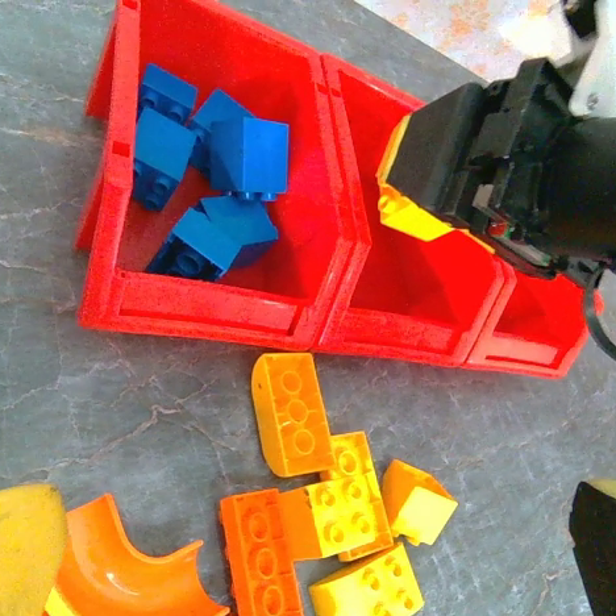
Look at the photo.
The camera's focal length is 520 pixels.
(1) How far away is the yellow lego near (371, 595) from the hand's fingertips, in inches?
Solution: I estimate 7.6in.
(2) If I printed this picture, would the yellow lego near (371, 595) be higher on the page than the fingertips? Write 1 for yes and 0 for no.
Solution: 0.
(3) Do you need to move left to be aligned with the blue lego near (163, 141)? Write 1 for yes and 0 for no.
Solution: 1
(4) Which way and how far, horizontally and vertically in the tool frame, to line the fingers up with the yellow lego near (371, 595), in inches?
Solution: To line the gripper up with the yellow lego near (371, 595) in its own frame, it should move 1.1in to the right and 6.4in down.
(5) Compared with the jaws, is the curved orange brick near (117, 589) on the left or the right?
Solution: From what I can see, left.
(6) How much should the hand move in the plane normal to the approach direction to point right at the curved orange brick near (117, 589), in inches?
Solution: Move the gripper 3.0in to the left and 4.3in down.
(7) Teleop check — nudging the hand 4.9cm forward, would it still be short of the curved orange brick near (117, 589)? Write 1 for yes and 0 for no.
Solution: 1
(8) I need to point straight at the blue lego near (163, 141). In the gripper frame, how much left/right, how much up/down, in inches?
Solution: Aligning the claw with the blue lego near (163, 141) in the gripper's frame takes 3.2in to the left and 1.4in up.
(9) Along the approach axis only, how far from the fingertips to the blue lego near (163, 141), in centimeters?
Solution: Estimated 22.1cm.
